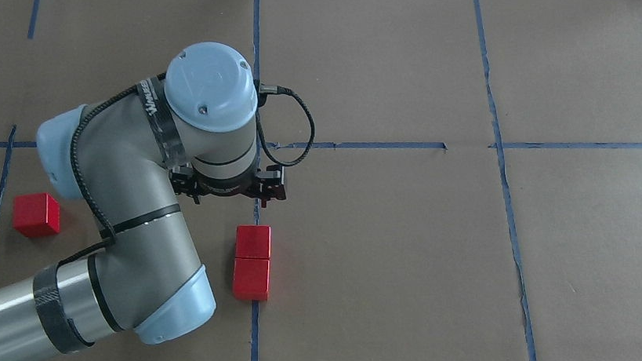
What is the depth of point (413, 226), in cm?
85.2
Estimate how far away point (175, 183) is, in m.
0.687
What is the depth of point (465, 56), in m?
0.967
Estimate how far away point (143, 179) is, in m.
0.472
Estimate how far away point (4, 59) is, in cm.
94.8
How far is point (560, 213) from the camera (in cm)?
85.9
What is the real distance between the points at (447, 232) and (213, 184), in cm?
42.0
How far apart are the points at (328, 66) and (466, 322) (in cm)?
47.7
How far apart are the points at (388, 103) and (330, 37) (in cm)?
16.4
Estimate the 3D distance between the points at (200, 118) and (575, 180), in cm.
69.4
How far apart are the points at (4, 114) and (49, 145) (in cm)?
52.5
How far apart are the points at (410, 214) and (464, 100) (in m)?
0.236
